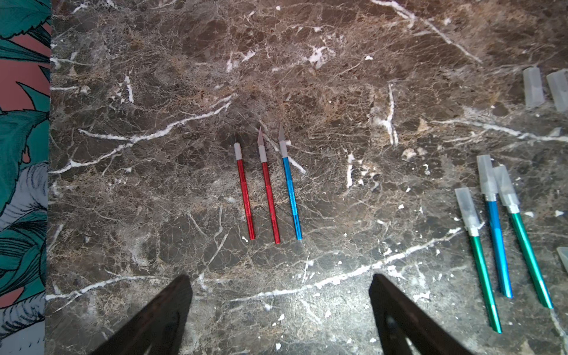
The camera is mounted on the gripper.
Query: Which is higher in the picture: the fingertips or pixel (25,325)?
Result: the fingertips
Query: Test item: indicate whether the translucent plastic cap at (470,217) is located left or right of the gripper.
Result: right
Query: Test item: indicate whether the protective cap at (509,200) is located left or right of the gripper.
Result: right
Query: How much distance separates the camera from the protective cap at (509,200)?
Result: 8.4 inches
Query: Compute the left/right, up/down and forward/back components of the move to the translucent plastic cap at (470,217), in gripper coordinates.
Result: right by 8.2 inches, down by 2.0 inches and forward by 4.3 inches
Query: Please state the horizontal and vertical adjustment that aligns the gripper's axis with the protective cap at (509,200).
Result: right by 9.8 inches and down by 1.3 inches
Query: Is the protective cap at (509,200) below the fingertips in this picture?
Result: no
